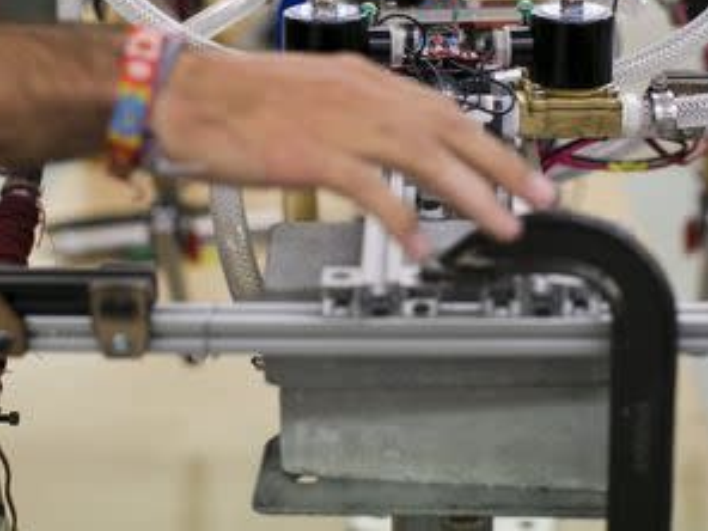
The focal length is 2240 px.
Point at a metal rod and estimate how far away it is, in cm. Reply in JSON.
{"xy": [429, 331], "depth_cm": 115.2}
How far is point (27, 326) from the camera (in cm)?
116.7
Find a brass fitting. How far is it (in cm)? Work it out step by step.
Pixel: (568, 111)
Edges: (517, 106), (620, 116)
Size in the image = sqrt((620 - 517)^2 + (116 - 106)^2) = 103 px
Real size: about 6.0 cm
Distance from the camera = focal length * real size / size in the image = 2240 * 6.0 / 103 = 130.5 cm
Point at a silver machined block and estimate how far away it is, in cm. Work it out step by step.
Pixel: (431, 400)
Edges: (269, 357), (606, 467)
Size in the image = sqrt((606 - 269)^2 + (467 - 357)^2) = 354 px
Real size: about 19.3 cm
Distance from the camera = focal length * real size / size in the image = 2240 * 19.3 / 354 = 122.1 cm
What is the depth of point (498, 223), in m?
1.096
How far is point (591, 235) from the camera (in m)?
1.112
